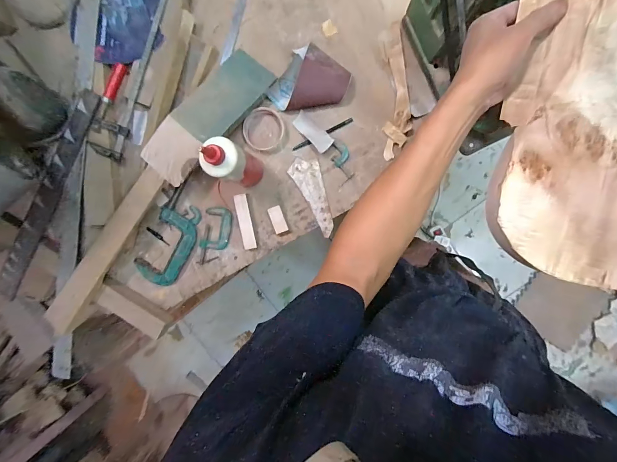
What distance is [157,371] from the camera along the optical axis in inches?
55.71

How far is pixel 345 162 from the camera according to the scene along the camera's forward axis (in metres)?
0.649

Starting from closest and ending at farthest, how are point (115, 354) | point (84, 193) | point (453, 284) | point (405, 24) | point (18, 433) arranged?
point (453, 284)
point (405, 24)
point (84, 193)
point (18, 433)
point (115, 354)

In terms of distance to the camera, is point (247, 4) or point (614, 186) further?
point (247, 4)

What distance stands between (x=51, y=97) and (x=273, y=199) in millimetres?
534

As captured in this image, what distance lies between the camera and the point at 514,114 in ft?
1.175

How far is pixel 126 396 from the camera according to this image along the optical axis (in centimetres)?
141.8

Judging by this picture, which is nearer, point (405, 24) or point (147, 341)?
point (405, 24)

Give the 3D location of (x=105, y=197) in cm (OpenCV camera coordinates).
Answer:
(-45.1, -7.4, 68.6)

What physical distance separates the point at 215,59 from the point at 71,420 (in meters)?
1.495

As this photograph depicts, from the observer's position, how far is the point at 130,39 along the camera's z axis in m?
0.655

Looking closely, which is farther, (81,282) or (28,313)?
(28,313)

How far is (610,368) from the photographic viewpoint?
131.3 cm

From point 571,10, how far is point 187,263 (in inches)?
28.82

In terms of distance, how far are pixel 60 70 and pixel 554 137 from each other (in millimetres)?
945

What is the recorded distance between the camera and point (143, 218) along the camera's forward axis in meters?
0.686

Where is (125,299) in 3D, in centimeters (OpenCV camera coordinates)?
(-42.3, 15.8, 71.2)

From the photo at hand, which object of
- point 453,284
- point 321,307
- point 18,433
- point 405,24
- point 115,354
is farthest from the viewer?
point 115,354

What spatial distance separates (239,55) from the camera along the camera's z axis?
654 mm

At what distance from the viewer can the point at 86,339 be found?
130.8cm

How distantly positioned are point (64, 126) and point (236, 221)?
43.3cm

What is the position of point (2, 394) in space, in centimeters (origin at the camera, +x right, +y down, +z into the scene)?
(-106.3, 56.7, 107.1)

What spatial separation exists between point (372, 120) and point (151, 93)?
474 mm
